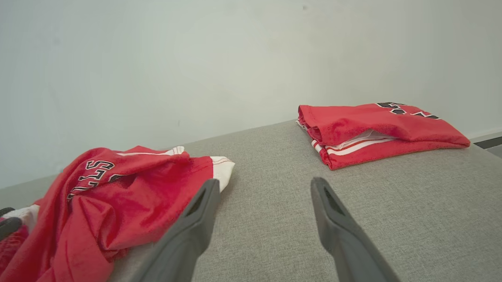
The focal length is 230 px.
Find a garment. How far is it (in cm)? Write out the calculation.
Position in the image: (120, 194)
Edge pixels: (53, 182), (114, 259)
Size in the image = √((114 − 53)² + (259 − 182)²) = 98 px
Real size ≈ 8.8 cm
Distance = focal length × real size ÷ size in the image = 230 × 8.8 ÷ 98 = 20.7 cm
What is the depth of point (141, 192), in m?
0.22
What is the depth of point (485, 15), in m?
0.60
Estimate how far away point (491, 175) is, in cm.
25.3
